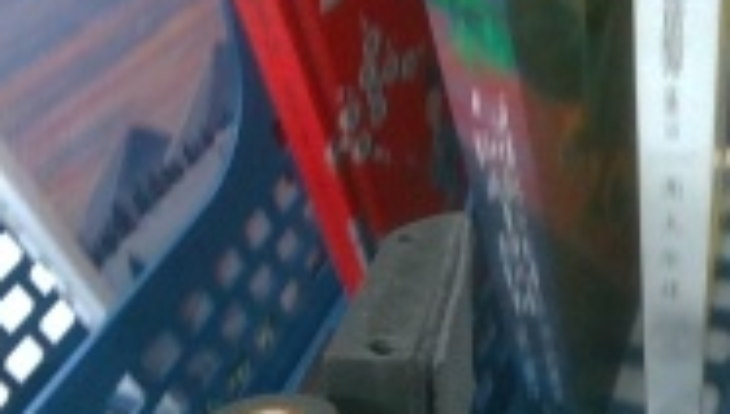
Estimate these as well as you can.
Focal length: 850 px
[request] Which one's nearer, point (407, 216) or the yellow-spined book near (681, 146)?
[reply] the yellow-spined book near (681, 146)
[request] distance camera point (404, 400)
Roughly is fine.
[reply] 72 mm
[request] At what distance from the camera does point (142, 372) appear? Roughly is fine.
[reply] 257 mm
